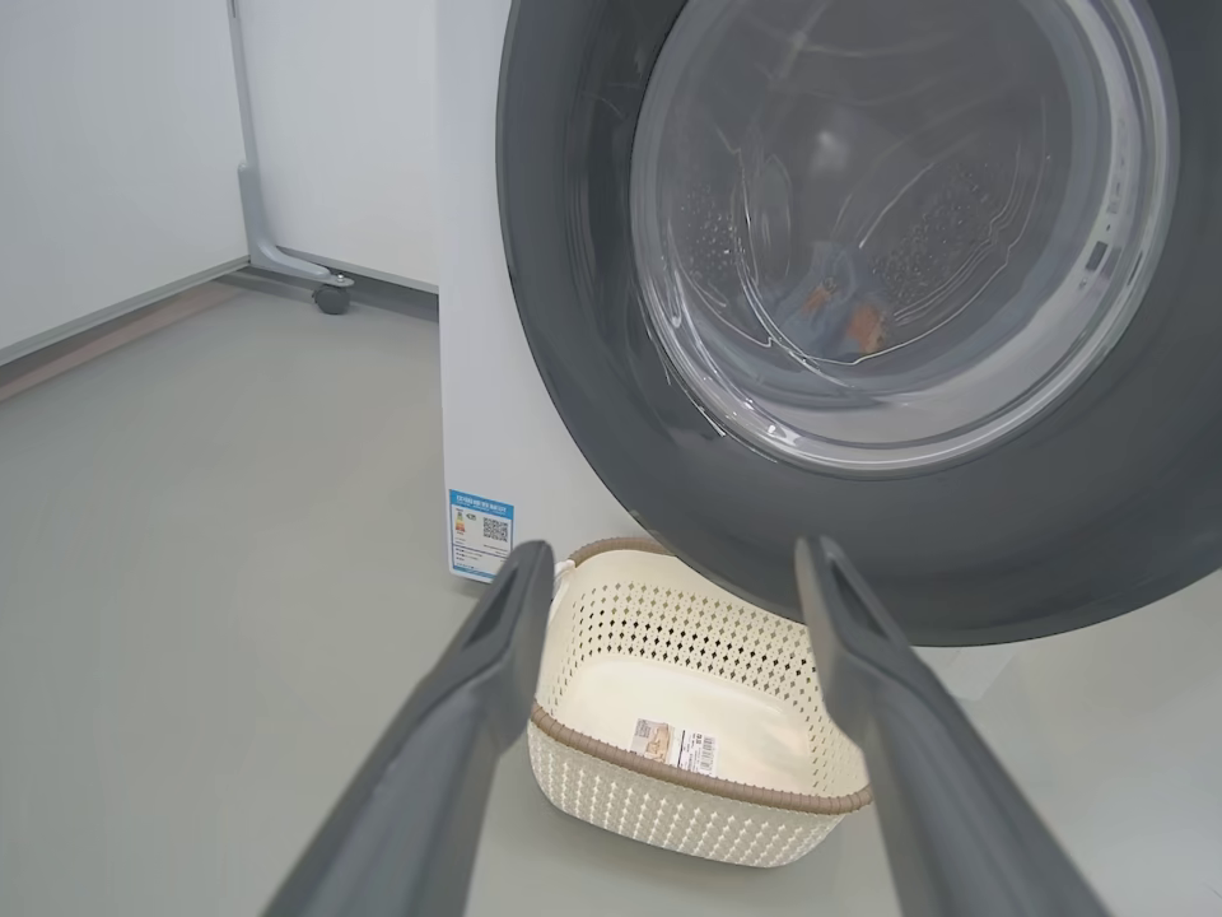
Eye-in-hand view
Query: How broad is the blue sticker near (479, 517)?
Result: roughly 2.5 inches
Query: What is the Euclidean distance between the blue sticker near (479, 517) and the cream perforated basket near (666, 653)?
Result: roughly 8.5 inches
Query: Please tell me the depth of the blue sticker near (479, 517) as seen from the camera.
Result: roughly 22.3 inches
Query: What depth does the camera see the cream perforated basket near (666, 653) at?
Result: roughly 23.0 inches
